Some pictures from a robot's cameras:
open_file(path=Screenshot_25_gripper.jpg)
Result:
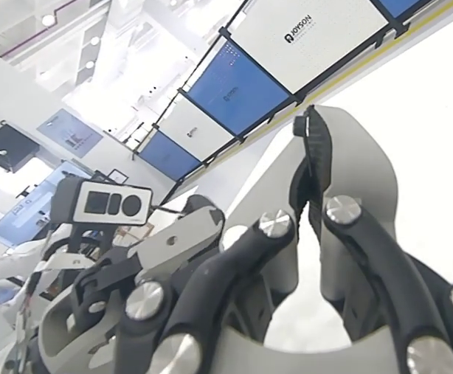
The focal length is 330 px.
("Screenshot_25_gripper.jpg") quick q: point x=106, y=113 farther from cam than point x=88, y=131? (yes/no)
yes
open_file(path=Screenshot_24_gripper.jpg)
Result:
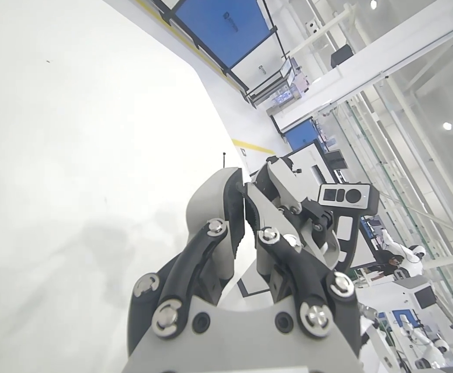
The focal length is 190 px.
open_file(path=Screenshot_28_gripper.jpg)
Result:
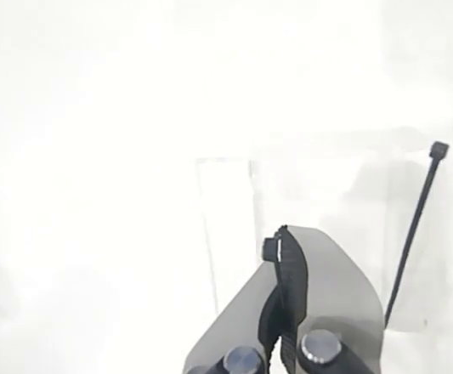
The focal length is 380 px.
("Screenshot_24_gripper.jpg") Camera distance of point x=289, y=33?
Maybe 11.1 feet.
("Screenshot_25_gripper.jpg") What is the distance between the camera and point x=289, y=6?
I'd say 7.2 feet.
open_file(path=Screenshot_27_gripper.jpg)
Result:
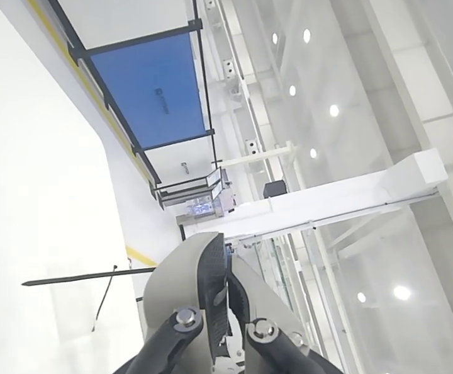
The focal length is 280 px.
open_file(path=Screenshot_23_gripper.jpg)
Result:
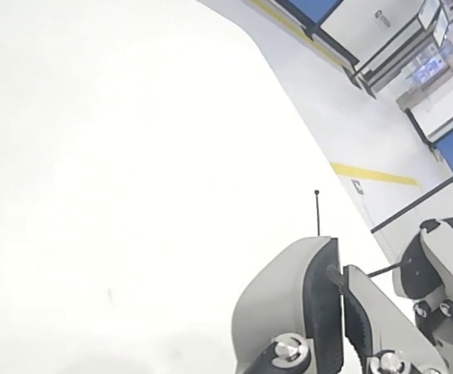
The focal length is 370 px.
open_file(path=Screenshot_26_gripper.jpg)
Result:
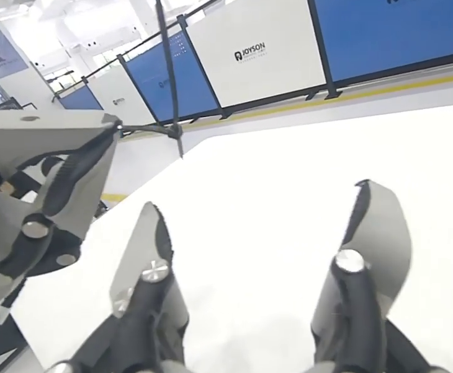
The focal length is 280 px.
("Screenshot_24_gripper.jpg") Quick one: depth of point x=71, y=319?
Its depth is about 0.6 feet.
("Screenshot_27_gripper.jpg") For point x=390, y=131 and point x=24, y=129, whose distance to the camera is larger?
That's point x=390, y=131.
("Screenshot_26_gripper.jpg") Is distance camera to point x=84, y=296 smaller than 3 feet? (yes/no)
yes
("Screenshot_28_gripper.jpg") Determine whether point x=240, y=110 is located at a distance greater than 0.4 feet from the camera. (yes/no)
yes
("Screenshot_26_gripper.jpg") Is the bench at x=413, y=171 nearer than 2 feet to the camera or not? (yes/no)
yes
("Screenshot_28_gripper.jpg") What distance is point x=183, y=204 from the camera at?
It's about 0.7 feet away.
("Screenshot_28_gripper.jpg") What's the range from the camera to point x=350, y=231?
Point x=350, y=231 sits about 0.6 feet away.
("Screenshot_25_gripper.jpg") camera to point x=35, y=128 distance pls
I'd estimate 13.1 feet.
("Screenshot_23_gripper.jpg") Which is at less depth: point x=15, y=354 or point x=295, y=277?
The nearer one is point x=295, y=277.
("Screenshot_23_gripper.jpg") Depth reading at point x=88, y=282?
I'd say 0.8 feet.
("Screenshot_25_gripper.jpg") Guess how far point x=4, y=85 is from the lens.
12.8 feet or so.
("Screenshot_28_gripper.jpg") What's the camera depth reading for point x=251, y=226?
0.7 feet.
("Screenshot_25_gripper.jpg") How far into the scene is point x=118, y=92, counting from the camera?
18.8 feet from the camera.
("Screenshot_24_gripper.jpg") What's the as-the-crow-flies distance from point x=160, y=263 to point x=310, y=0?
About 16.3 feet, straight-line.
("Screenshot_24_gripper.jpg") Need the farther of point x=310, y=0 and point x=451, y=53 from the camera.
Point x=310, y=0.
